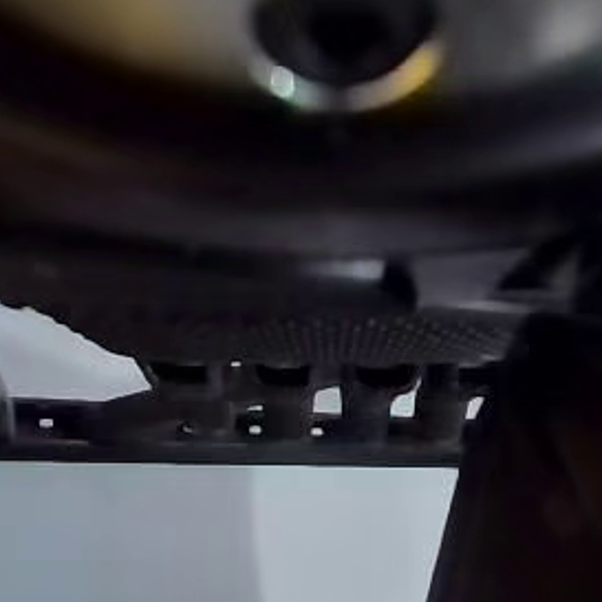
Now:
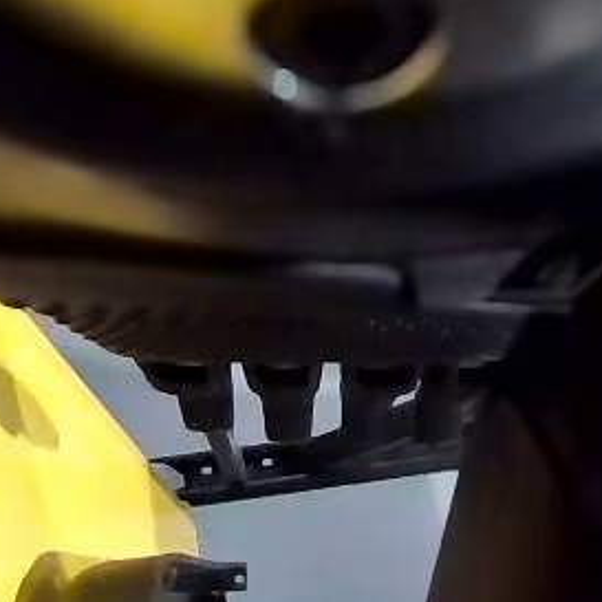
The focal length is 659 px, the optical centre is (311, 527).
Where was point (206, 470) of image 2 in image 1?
out of view
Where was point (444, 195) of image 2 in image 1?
on the gripper
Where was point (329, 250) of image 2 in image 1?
on the gripper
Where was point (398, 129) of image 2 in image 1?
on the gripper
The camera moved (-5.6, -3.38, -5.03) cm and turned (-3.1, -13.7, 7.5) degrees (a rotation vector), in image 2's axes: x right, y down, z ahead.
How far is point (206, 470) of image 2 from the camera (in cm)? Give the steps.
Same point in image 1: out of view, so can't triangulate
Estimated depth: about 60.8 cm
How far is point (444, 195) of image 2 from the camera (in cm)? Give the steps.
Same point in image 1: it moves with the camera, so can't triangulate
Estimated depth: about 4.5 cm
